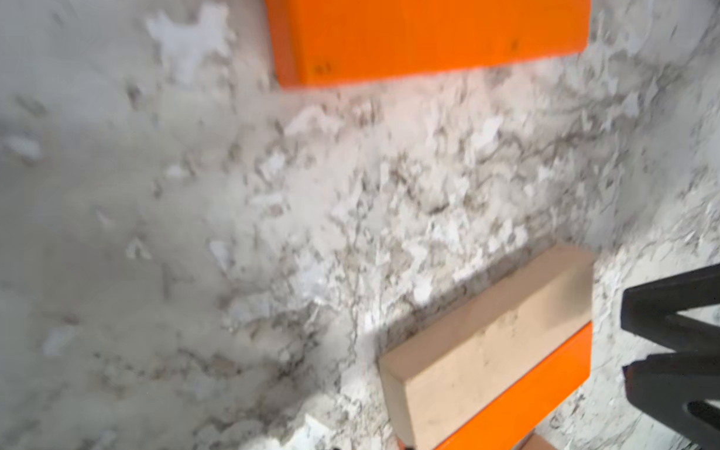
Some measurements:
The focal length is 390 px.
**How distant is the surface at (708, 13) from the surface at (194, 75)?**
Around 22.5 cm, point to point.

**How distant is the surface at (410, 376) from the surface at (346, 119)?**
Around 6.7 cm, point to point.

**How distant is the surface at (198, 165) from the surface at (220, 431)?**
Around 6.3 cm, point to point.

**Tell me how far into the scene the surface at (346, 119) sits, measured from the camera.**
Roughly 9.7 cm.

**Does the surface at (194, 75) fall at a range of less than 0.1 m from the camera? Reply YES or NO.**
YES

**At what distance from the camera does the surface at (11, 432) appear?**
7.5 cm from the camera.

